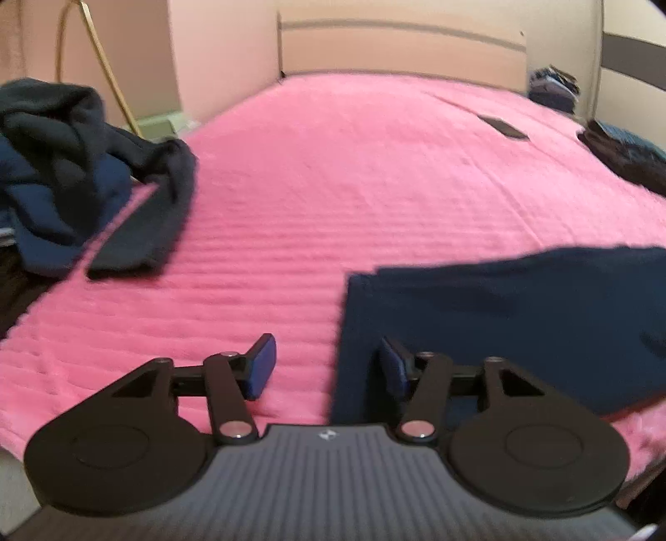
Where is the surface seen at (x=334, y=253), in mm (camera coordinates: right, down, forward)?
(1, -11, 262)

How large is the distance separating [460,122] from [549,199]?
379 mm

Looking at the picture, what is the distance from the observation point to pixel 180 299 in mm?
222

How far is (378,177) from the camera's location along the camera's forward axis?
0.378 m

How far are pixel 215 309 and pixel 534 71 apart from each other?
2340 millimetres

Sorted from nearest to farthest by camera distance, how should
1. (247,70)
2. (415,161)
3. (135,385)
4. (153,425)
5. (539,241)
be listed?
1. (153,425)
2. (135,385)
3. (539,241)
4. (415,161)
5. (247,70)

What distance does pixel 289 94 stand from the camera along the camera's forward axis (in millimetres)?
891

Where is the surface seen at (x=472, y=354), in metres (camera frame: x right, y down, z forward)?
(0.087, 0.054, 0.174)

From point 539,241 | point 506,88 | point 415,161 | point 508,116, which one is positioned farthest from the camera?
point 506,88

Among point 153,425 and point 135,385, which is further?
point 135,385

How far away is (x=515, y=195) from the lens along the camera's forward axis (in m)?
0.352

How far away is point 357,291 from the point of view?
8.52 inches

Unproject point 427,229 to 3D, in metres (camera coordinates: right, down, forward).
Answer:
(0.091, -0.036, 0.288)

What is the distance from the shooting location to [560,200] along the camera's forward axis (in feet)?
1.153

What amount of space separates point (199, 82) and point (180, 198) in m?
0.734

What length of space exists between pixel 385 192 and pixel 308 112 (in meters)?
0.437

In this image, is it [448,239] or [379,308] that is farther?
[448,239]

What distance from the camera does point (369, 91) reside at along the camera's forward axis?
3.047ft

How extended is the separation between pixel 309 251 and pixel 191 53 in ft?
2.780

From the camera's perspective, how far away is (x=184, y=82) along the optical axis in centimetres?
69.5

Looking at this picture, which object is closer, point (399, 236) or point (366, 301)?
point (366, 301)

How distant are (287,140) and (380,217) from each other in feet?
0.943

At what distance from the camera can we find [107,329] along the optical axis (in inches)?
7.68
